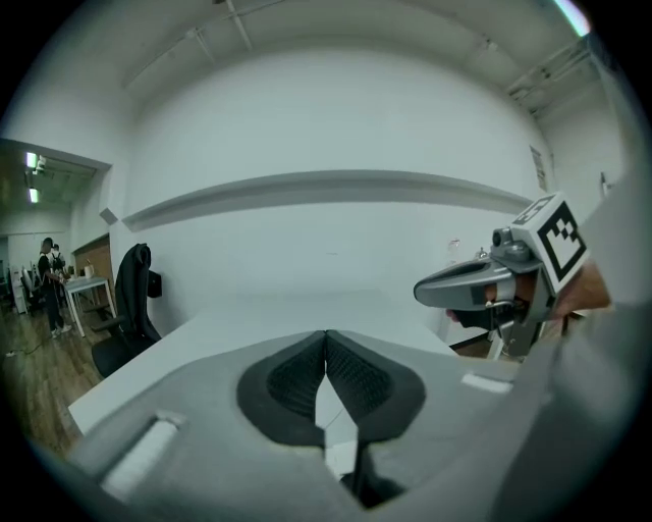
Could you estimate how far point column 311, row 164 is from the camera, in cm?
Its depth is about 83.0cm.
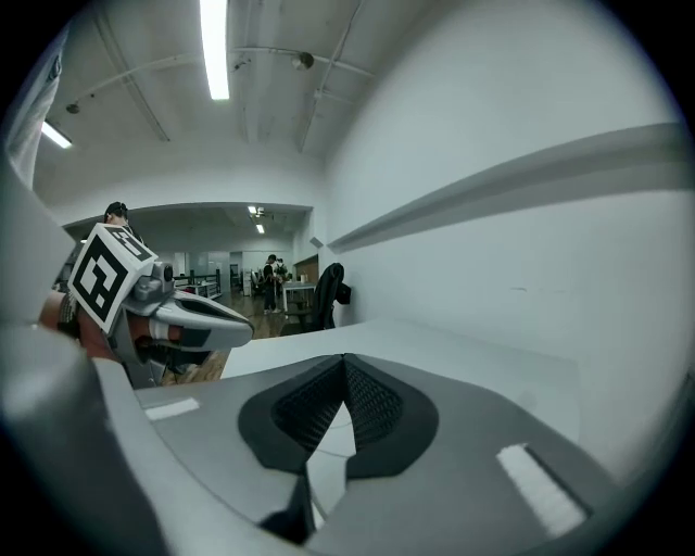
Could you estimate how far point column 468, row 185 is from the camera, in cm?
Its depth is about 65.1cm.
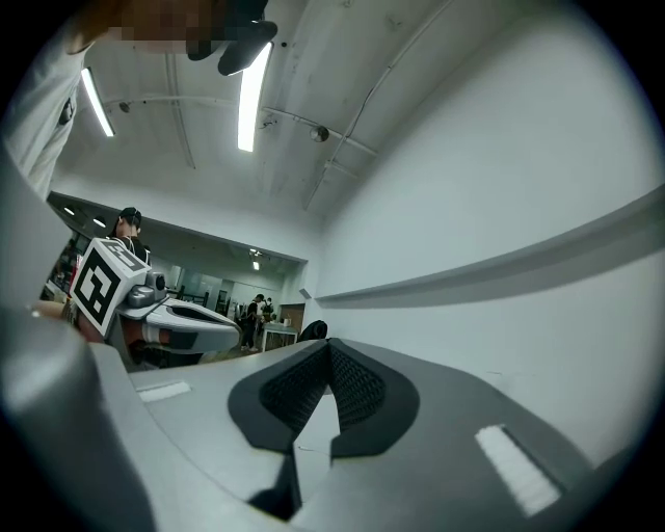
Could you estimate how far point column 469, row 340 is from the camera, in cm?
Its depth is about 60.3cm.
